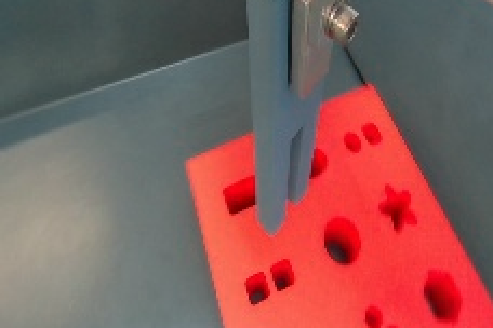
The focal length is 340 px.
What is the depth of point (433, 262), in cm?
31.5
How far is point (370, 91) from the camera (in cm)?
40.3
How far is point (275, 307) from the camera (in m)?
0.290
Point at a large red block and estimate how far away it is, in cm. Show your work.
Location: (366, 285)
Opposite edges: (220, 315), (446, 221)
Apparent size = √((446 - 220)² + (315 - 221)²) = 245 px
Real size ≈ 22.7 cm
Distance = focal length · real size / apparent size = 340 · 22.7 / 245 = 31.5 cm
